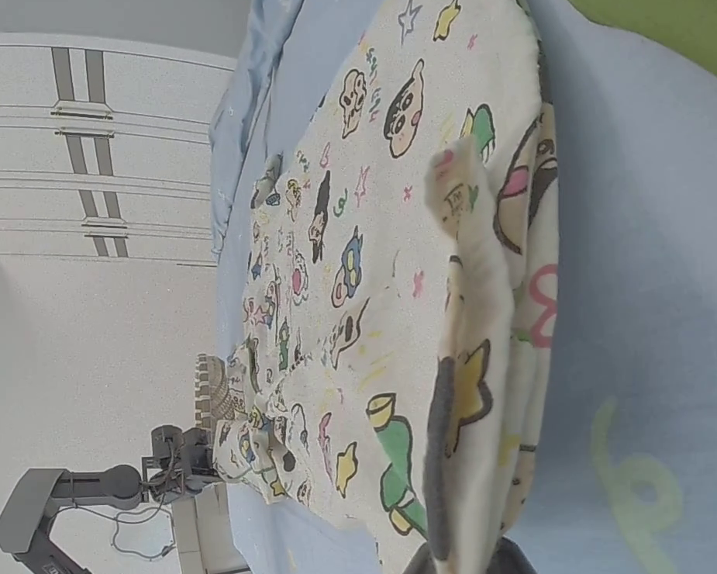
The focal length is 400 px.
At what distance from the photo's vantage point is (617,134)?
8.9 cm

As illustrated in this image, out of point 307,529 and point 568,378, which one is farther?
point 307,529

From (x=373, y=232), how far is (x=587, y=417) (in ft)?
0.488

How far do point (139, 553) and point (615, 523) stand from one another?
145.48 inches

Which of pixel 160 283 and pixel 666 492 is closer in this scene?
pixel 666 492

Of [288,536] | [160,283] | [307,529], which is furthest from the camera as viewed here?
[160,283]

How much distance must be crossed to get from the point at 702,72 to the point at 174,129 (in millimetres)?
1791

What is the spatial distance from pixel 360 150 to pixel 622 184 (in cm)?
17.6

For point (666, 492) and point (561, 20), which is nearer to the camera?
point (666, 492)

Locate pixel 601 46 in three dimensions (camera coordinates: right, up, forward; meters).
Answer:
(0.067, 0.074, 0.095)

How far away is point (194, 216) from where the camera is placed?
214.0cm

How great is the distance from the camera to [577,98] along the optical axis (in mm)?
103

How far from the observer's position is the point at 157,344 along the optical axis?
101.81 inches

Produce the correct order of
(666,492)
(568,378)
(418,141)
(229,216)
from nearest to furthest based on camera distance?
(666,492), (568,378), (418,141), (229,216)

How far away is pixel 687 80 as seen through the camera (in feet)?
0.229

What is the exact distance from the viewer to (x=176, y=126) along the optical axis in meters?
1.539

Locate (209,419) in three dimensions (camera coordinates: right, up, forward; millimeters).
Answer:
(-268, -223, 683)

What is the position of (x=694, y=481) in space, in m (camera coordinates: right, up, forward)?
(0.072, -0.042, 0.061)

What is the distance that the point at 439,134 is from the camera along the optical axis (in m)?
0.157

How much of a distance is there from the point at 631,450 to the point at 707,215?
2.35 inches

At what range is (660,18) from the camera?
5.7cm

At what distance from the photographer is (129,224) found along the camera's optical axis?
211.0cm

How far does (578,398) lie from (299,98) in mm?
460
